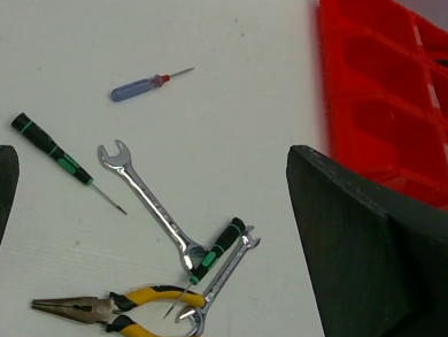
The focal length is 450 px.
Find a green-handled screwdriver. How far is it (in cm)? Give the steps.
Pixel: (23, 124)
Opposite edges: (16, 118), (126, 212)
Size in the image = sqrt((126 - 16)^2 + (212 - 118)^2) = 145 px
Physical size: about 14.4 cm
Distance = focal length * physical size / size in the image = 450 * 14.4 / 145 = 44.7 cm
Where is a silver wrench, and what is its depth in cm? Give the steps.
Pixel: (121, 165)
Opposite edges: (115, 156), (199, 263)
Size in the image = sqrt((199 - 115)^2 + (263 - 156)^2) = 136 px
Physical size: about 14.4 cm
Distance = focal length * physical size / size in the image = 450 * 14.4 / 136 = 47.6 cm
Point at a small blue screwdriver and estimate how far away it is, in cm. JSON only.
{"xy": [148, 84], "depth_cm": 53.8}
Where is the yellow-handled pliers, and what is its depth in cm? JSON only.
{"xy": [82, 308], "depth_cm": 39.2}
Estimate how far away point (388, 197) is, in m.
0.10
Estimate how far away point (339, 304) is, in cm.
10.6
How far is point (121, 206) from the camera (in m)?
0.46
